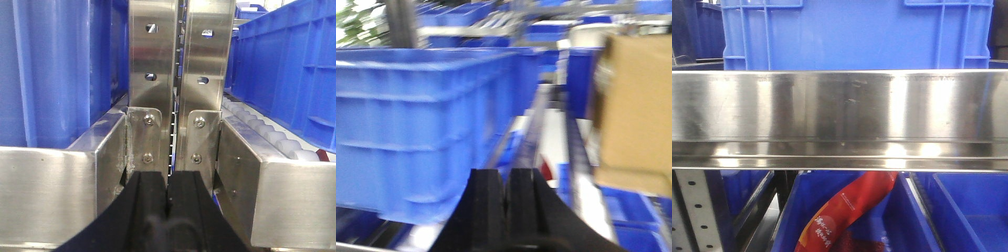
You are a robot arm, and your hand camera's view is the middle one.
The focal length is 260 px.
Work out whether the brown cardboard box located at (635, 109) or the large blue bin located at (424, 121) is the more distant one. Answer in a sentence.

The brown cardboard box is further.

Work out whether the spot at (581, 168) or the spot at (407, 95) is the more distant one. Answer in a sentence.

The spot at (581, 168) is further.

Work out whether the spot at (382, 77) or the spot at (642, 60) is the more distant one. Answer in a sentence.

The spot at (642, 60) is further.

Work out whether the spot at (493, 69) or the spot at (474, 84) is the more distant one. Answer in a sentence.

The spot at (493, 69) is further.

From this vantage point, how far off is the spot at (380, 214)? Give it in cm. Answer in a sentence.

I'd estimate 26.1 centimetres.

